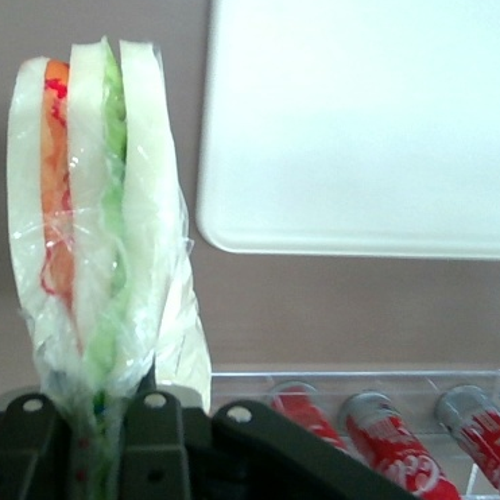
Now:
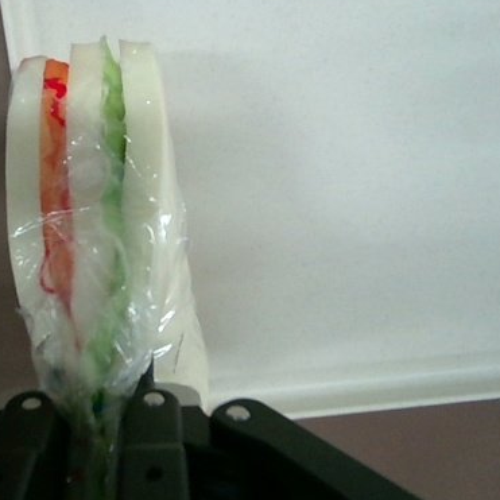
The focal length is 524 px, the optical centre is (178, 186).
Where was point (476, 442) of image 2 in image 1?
[419, 290]
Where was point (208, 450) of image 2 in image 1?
on the gripper
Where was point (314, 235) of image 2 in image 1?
[355, 154]
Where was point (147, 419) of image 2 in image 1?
on the gripper
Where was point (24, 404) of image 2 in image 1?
on the gripper
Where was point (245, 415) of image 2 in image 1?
on the gripper
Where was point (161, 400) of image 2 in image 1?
on the gripper
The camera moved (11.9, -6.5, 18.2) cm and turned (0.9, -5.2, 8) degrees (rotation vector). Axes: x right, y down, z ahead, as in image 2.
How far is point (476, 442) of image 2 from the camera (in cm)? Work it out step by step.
Same point in image 1: (419, 290)
Lens distortion: small
Without the rotation = (419, 290) rotated by (-0.9, 5.2, -8) degrees = (494, 264)
Disparity in y = 264 - 442 = -178 px
Pixels from centre = 264 - 186 = 78 px
Depth = (focal length · move down - pixels from centre · move ahead) / disparity = (524 · (-6.5) - 78 · 18.2) / (-178) = (-3406 - 1419.6) / (-178) = -4825.6 / (-178) = 27.1 cm
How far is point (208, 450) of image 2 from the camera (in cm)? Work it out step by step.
Same point in image 1: it moves with the camera, so can't triangulate
Depth by eye ≈ 10.6 cm
